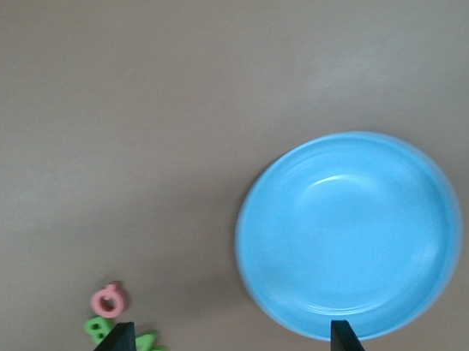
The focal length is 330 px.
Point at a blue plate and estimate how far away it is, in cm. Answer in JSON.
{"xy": [349, 231], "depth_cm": 31.8}
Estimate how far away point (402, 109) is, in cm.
30.0
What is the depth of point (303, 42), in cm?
29.2
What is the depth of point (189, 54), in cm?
29.8
